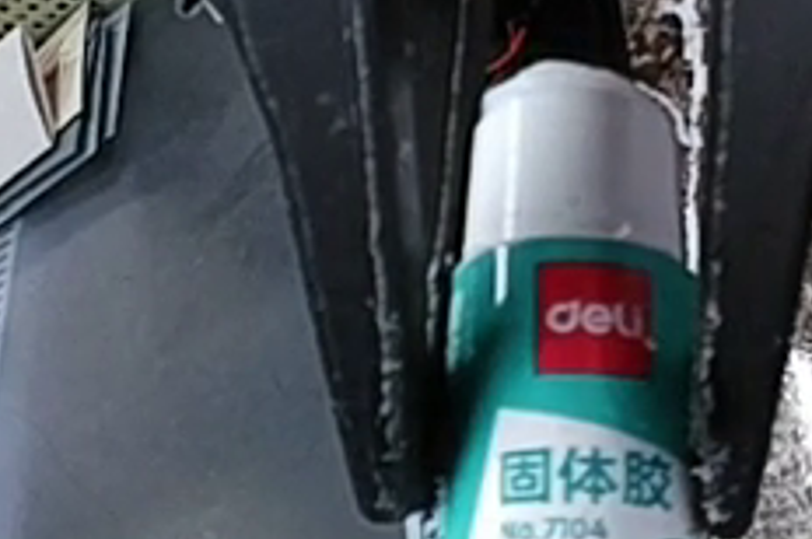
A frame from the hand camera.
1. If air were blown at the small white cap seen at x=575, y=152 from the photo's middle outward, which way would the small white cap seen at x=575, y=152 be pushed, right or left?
Right
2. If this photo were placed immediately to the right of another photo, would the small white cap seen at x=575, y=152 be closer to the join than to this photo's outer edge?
No
